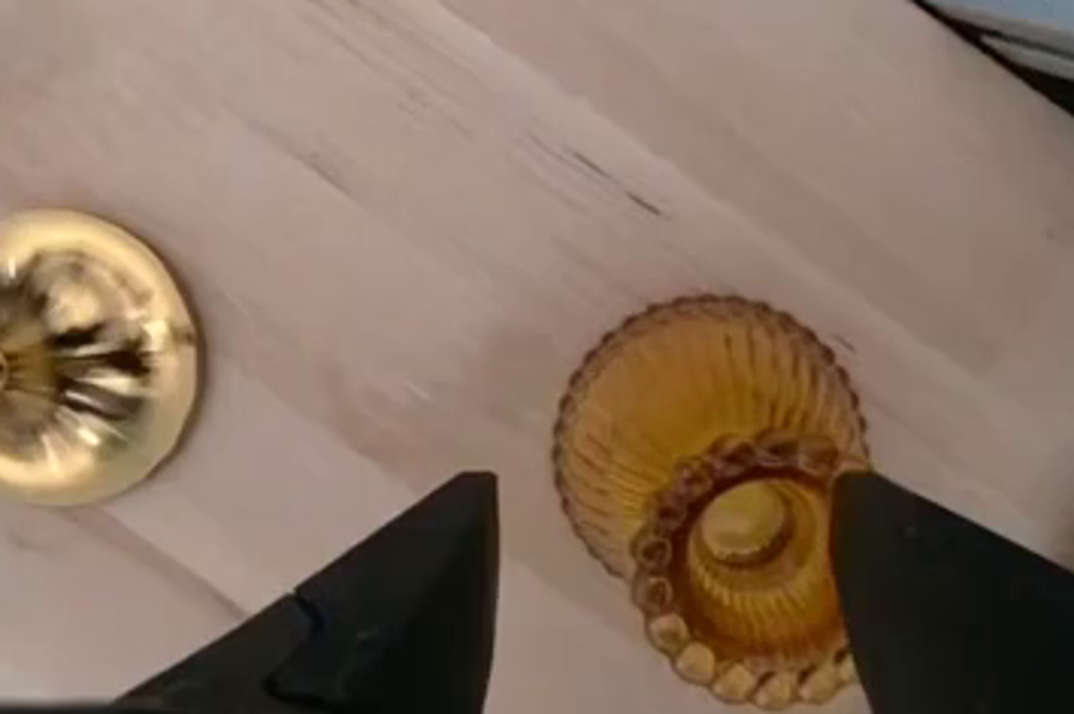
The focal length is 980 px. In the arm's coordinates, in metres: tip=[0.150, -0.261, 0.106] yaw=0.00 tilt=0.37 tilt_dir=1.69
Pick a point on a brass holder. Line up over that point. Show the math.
Brass holder: at (52, 334)
Where the gripper would land: (666, 497)
Offset right in the picture ≈ -0.133 m
Offset up in the picture ≈ 0.025 m
Picture right, in the arm's axes = (cos(yaw), sin(yaw)) = (cos(0.00), sin(0.00)) = (1.000, 0.000)
Picture up, in the arm's axes = (-sin(yaw), cos(yaw)) = (0.000, 1.000)
Move = offset right × picture right + offset up × picture up = -0.133 × (1.000, 0.000) + 0.025 × (0.000, 1.000) = (-0.133, 0.025) m
New position = tip + move = (0.150, -0.261) + (-0.133, 0.025) = (0.017, -0.236) m
Length of the move = √((-0.133)² + 0.025²) = 0.135 m
Lined up already (within 0.02 m)? 0.135 ≥ 0.02, so no
